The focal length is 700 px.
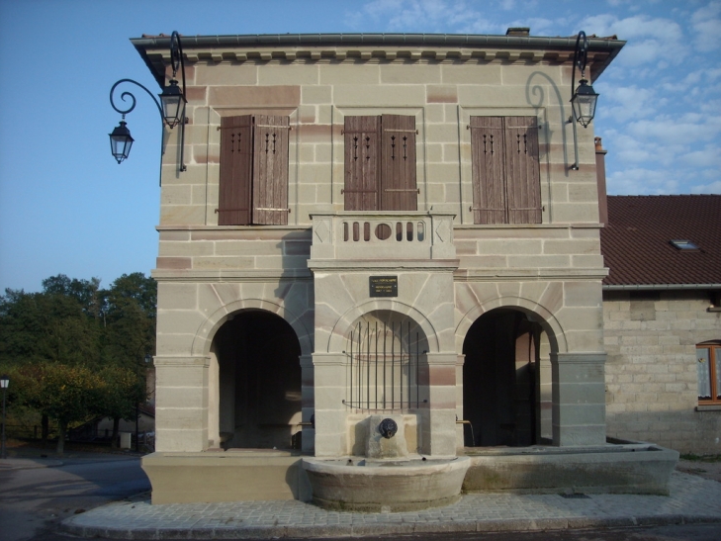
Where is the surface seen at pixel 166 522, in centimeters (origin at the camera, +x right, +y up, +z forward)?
(-266, -347, 958)

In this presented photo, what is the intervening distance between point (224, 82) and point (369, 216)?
379cm

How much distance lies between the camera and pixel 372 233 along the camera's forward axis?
11.1 metres

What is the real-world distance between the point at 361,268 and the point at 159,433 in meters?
4.29

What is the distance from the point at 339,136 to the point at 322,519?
6382 mm

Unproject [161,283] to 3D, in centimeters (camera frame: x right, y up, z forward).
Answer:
(-335, -22, 1176)

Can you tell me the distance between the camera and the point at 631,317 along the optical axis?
16.0 meters

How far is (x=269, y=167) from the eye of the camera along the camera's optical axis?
40.1 feet

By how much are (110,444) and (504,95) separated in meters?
31.2

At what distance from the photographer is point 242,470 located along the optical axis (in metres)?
10.8

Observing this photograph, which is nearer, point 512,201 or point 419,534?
point 419,534

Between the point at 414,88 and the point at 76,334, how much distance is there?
180 ft

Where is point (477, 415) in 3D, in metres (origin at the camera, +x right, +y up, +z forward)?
(2.64, -3.29, 15.77)

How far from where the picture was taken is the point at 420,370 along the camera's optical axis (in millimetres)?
11126

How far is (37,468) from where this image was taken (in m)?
23.1

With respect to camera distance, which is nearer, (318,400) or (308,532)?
(308,532)

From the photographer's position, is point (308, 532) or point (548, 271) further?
point (548, 271)

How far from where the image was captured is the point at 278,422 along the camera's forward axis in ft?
51.3

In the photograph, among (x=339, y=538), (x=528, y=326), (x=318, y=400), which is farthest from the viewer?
(x=528, y=326)

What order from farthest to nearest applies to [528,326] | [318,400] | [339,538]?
[528,326], [318,400], [339,538]

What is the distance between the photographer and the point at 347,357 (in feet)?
37.2

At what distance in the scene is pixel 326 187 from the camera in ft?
39.9

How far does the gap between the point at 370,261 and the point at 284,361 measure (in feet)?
18.9
